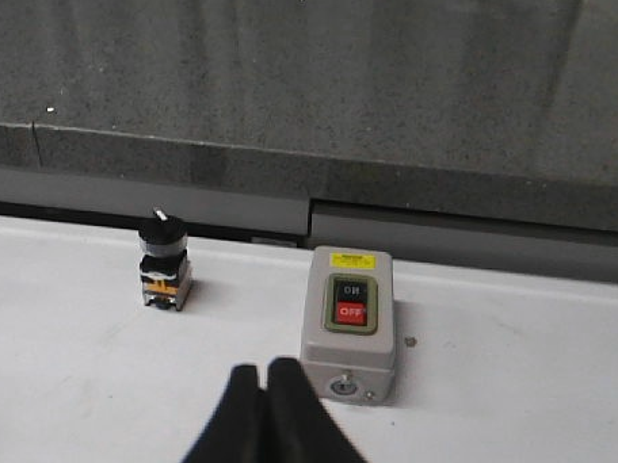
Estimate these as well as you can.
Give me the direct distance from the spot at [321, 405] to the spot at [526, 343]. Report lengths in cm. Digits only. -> 43.0
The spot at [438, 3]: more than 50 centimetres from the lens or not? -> Yes
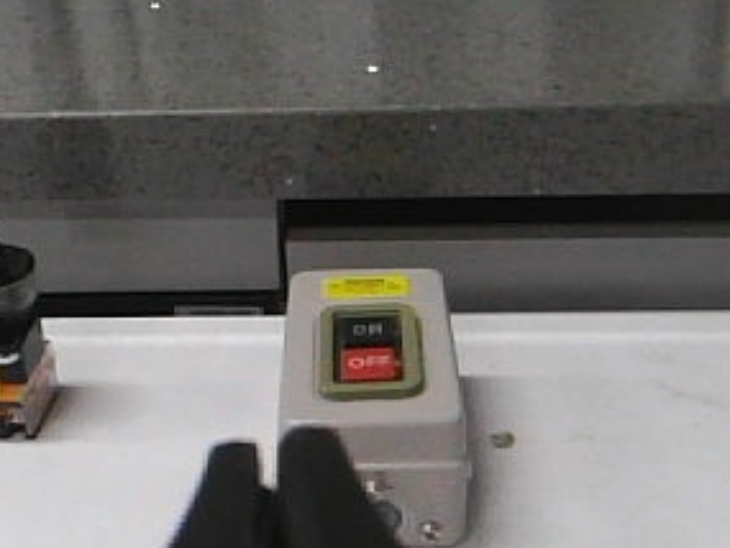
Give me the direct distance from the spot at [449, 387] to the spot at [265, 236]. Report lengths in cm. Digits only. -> 16.2
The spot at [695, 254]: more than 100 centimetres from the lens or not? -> No
